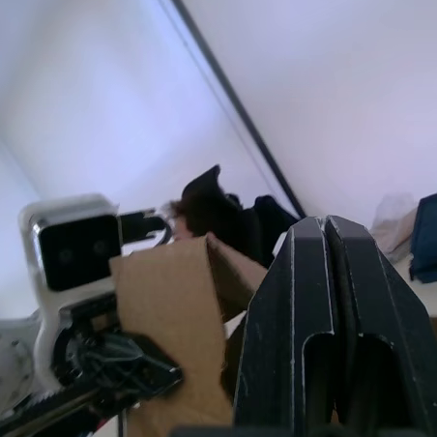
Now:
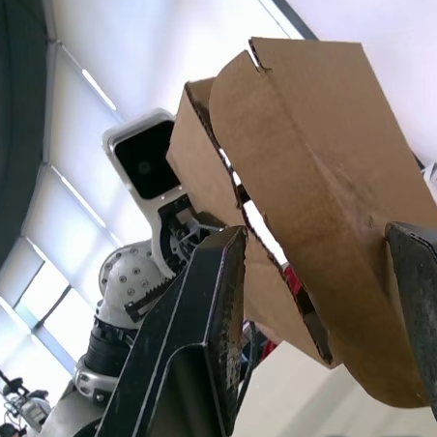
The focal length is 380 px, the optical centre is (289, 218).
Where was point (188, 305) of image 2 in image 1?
on the gripper
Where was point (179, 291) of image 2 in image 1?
on the gripper
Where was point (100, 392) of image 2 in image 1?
out of view
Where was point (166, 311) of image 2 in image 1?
on the gripper
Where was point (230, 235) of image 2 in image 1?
on the gripper
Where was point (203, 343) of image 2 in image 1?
on the gripper
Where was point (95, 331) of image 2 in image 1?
out of view
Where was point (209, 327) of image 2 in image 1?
on the gripper
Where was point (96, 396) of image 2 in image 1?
out of view
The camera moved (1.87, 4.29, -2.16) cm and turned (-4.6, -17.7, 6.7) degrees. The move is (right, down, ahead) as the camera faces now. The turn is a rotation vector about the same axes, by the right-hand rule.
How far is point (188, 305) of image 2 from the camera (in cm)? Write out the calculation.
In image 1: it moves with the camera, so can't triangulate
Depth ≈ 6.5 cm
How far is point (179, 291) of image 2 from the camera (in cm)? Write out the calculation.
In image 1: it moves with the camera, so can't triangulate
Depth ≈ 6.8 cm
